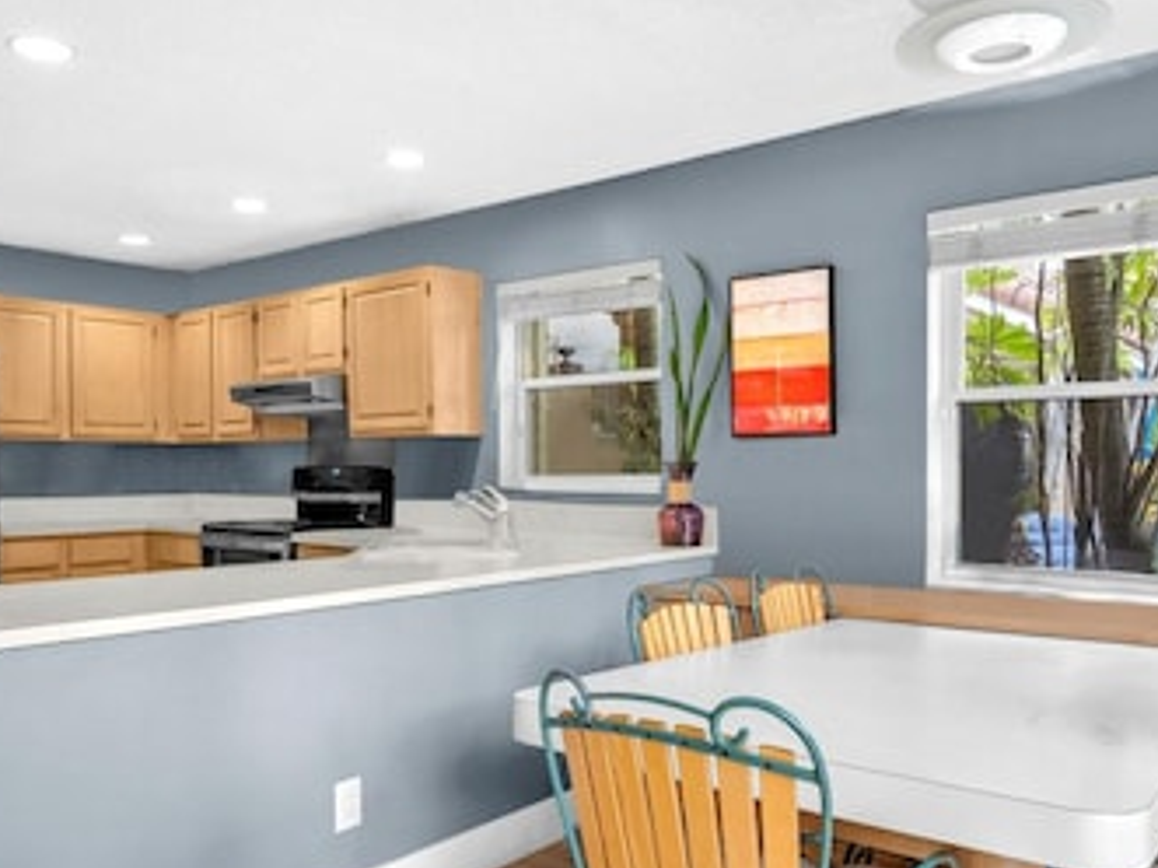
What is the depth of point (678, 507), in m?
3.934
